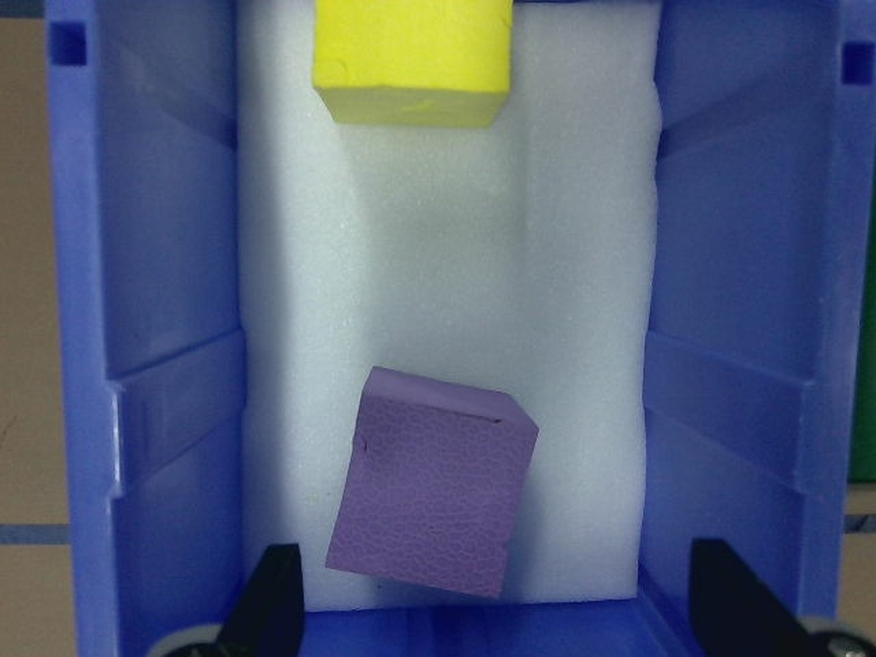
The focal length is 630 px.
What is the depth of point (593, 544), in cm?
27.5
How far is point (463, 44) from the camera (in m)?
0.20
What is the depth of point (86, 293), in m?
0.16
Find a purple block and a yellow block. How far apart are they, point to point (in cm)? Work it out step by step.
Purple block: pixel (435, 483), depth ≈ 21.3 cm
Yellow block: pixel (408, 54), depth ≈ 19.8 cm
Difference across the image ≈ 13.8 cm
Depth difference = 21.3 - 19.8 = 1.5 cm
Total distance = sqrt(difference across the image^2 + depth difference^2) = sqrt(13.8^2 + 1.5^2) = 13.9 cm
